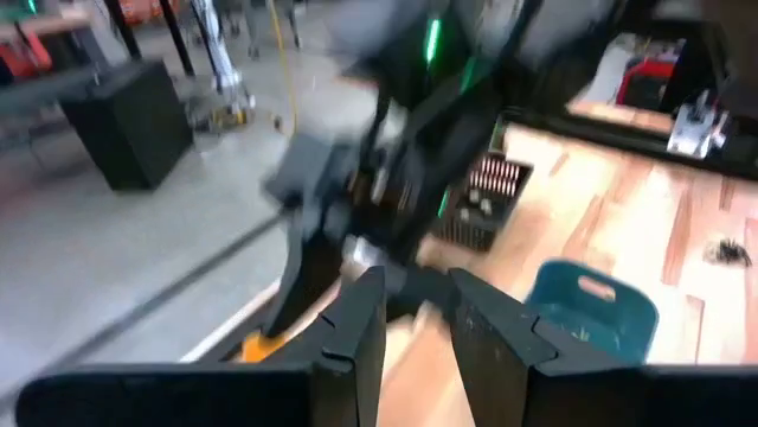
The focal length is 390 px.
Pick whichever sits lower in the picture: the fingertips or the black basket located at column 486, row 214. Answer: the fingertips
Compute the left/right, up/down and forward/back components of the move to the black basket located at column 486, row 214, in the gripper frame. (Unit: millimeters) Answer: right: 129, down: 118, forward: 395
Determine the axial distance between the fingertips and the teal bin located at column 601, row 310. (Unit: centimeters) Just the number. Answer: 22.1
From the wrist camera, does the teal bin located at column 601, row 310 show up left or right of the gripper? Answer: right
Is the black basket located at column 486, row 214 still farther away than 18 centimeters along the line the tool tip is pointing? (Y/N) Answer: Y
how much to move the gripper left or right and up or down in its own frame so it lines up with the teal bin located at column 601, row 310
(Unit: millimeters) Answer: right: 201, down: 156
